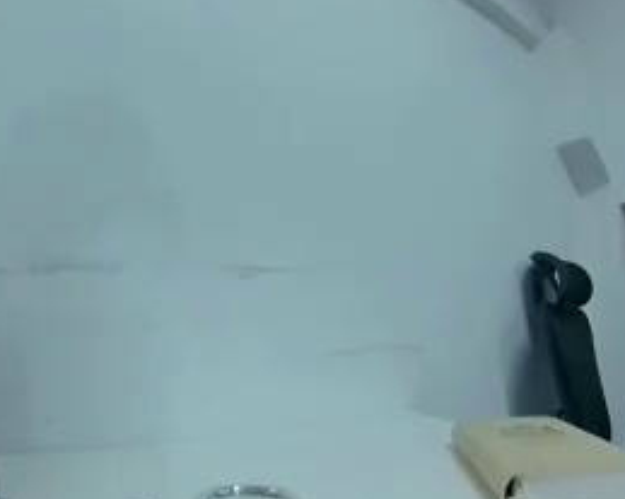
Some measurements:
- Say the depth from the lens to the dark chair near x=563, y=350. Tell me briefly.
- It's 87.2 centimetres away.
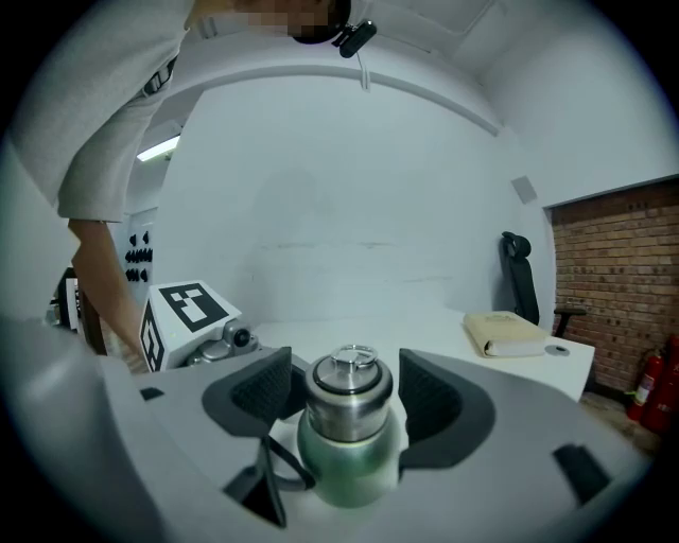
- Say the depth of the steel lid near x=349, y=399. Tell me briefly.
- It's 6.4 centimetres away.
